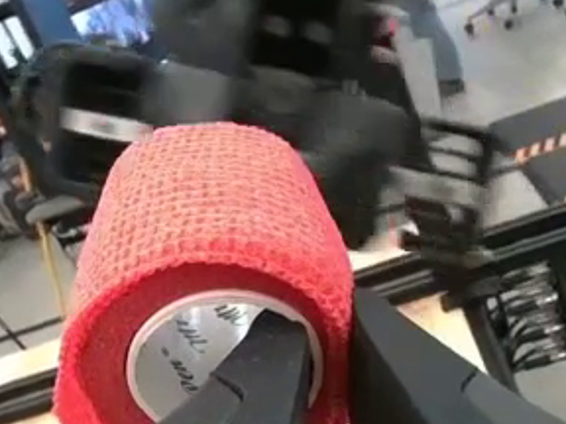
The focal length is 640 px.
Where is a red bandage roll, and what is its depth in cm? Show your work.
Location: (213, 250)
Opposite edges: (78, 280), (351, 291)
Apparent span = √((351 - 78)² + (291 - 280)²) = 273 px
True span ≈ 4.4 cm
Depth = focal length × true span / apparent span = 640 × 4.4 / 273 = 10.3 cm
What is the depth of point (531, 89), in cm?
338.7
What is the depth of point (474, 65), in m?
4.08
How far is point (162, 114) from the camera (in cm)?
26.3
